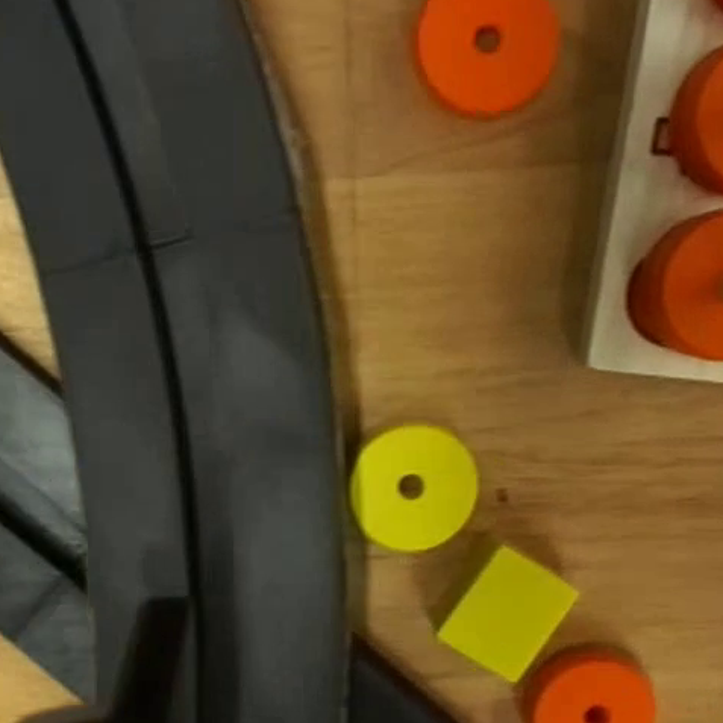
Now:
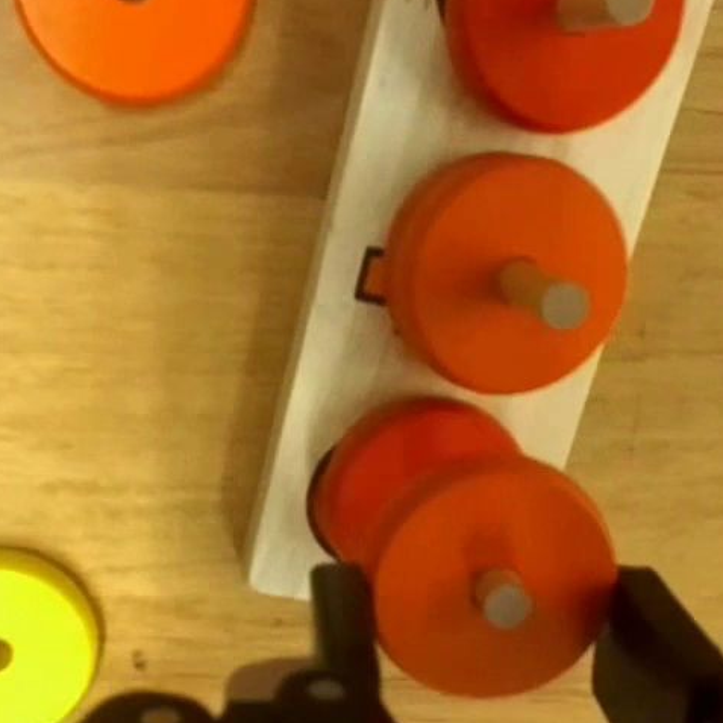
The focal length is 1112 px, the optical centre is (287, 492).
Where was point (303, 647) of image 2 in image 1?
[619, 478]
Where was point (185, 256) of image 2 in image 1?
[521, 211]
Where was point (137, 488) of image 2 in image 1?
[495, 371]
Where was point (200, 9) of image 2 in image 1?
[528, 52]
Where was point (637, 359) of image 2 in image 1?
out of view
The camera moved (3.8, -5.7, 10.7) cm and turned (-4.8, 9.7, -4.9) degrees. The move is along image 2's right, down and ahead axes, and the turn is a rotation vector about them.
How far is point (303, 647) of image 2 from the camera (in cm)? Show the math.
Match in image 1: (619, 478)
Lens distortion: small
With the camera's turn undone = (619, 478) rotated by (4.8, -9.7, 4.9) degrees = (427, 406)
Shift in y = 406 - 647 = -241 px
Pixels from centre = 406 - 492 = -86 px
Depth = (focal length * move down - pixels from centre * move ahead) / shift = (1112 * (-5.7) - (-86) * 10.7) / (-241) = (-6338.4 - (-920.2)) / (-241) = -5418.2 / (-241) = 22.5 cm
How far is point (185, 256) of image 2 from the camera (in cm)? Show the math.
Match in image 1: (521, 211)
Lens distortion: small
With the camera's turn undone = (521, 211) rotated by (4.8, -9.7, 4.9) degrees = (360, 130)
Shift in x = 360 - 185 = 175 px
Pixels from centre = 360 - 287 = 73 px
Depth = (focal length * move right - pixels from centre * move ahead) / shift = (1112 * 3.8 - 73 * 10.7) / 175 = (4225.6 - 781.1) / 175 = 3444.5 / 175 = 19.7 cm
